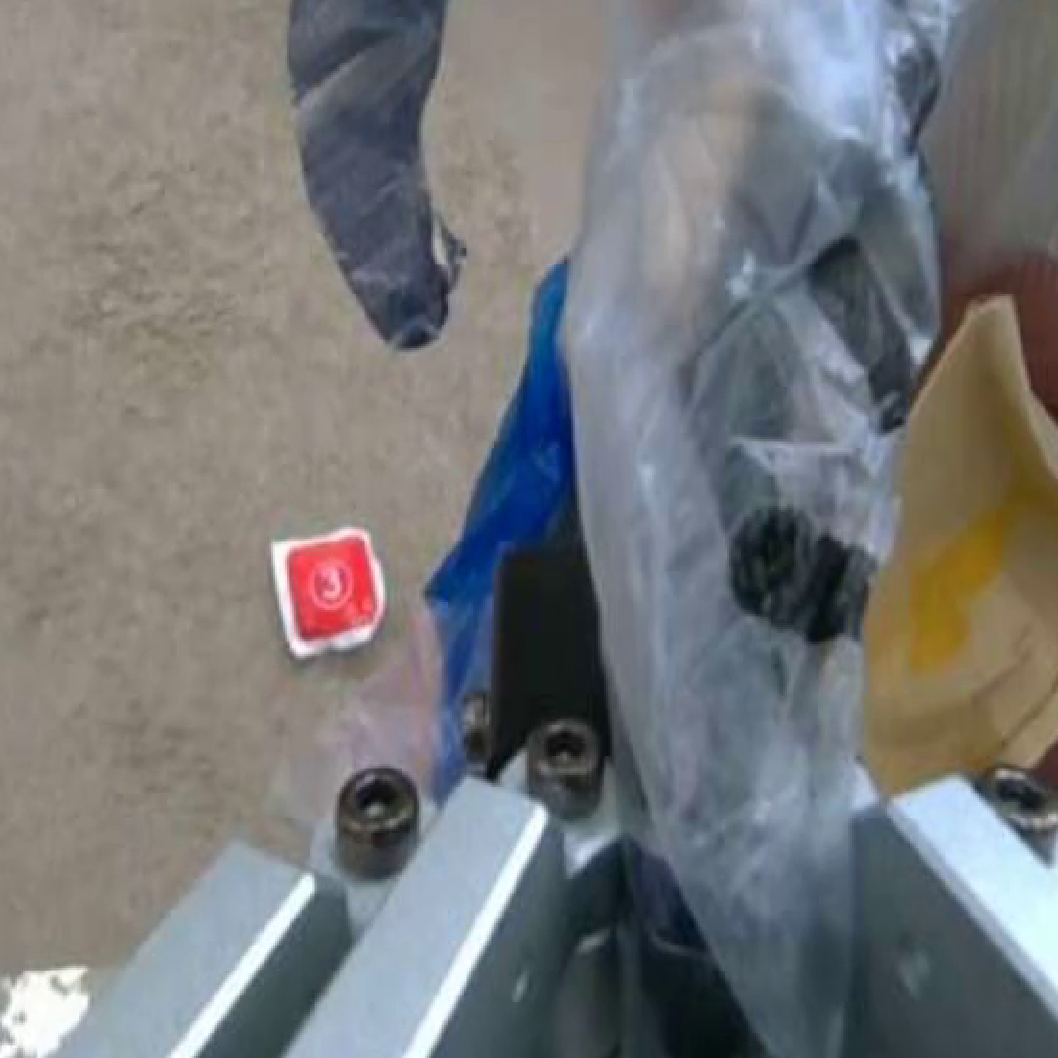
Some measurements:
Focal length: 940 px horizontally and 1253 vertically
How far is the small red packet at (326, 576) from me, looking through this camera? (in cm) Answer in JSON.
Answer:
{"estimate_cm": 44.1}
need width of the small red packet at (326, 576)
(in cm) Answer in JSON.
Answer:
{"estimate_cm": 4.9}
